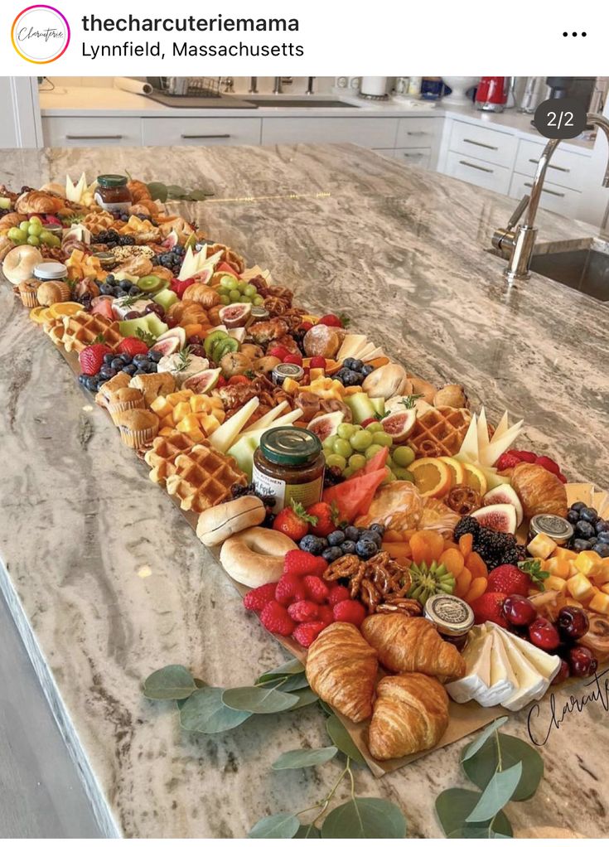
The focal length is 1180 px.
Need depth of the watermelon slice at (x=354, y=494) from the camera. Round it.
133 centimetres

Give the depth of the jar of jam at (x=289, y=467) relative to the camera. Round it.
128 centimetres

Find the distance between the jar of jam at (x=289, y=467) and the belgian waffle at (x=203, y=477). Round it.
13 centimetres

